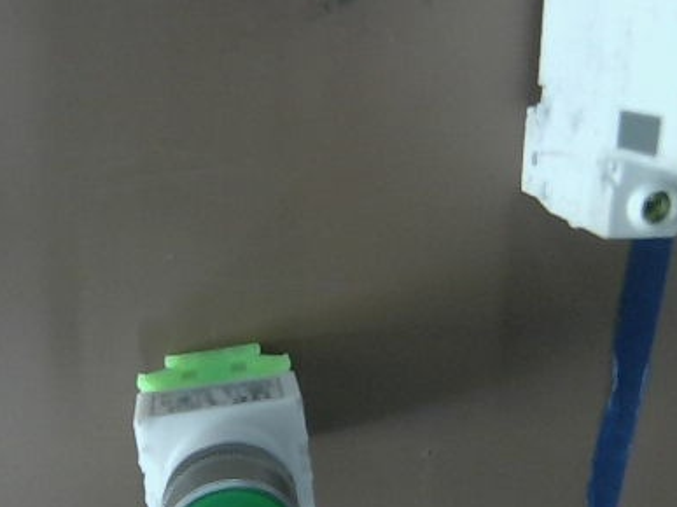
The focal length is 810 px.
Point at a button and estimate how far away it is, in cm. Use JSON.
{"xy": [223, 478], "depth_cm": 15.1}
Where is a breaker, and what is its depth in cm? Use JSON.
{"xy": [660, 32], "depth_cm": 14.6}
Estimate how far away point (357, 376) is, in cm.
21.1
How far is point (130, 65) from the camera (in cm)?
18.9
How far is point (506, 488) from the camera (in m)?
0.22
